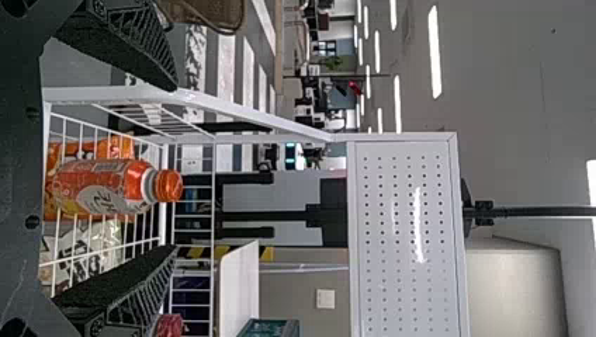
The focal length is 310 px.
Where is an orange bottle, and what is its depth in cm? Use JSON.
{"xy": [101, 186], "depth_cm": 32.5}
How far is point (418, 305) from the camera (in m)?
0.502
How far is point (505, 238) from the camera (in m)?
2.457
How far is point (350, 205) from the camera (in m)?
0.529
